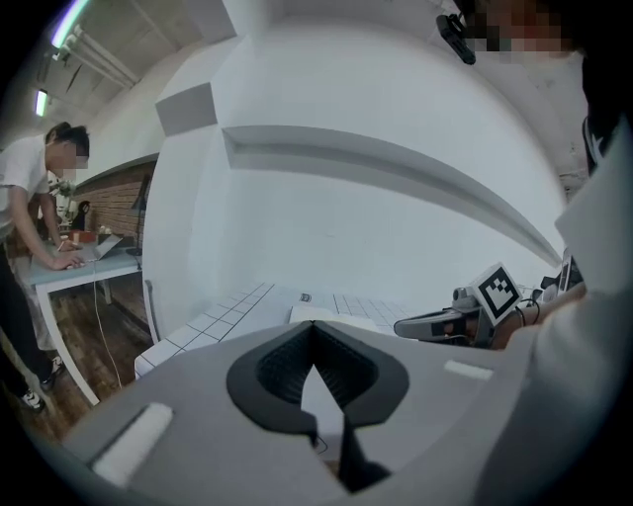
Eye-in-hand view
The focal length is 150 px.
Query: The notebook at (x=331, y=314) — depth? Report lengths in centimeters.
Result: Its depth is about 48.1 cm.
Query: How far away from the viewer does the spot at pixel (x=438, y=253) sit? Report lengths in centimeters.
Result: Approximately 71.5 cm.
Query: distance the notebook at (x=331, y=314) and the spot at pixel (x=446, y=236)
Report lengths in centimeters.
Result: Just about 80.8 cm.
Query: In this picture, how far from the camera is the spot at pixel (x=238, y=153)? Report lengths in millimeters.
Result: It's 679 mm away.
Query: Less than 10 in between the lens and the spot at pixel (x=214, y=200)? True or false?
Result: false
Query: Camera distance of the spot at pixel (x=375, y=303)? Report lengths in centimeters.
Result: Estimated at 66.9 cm.
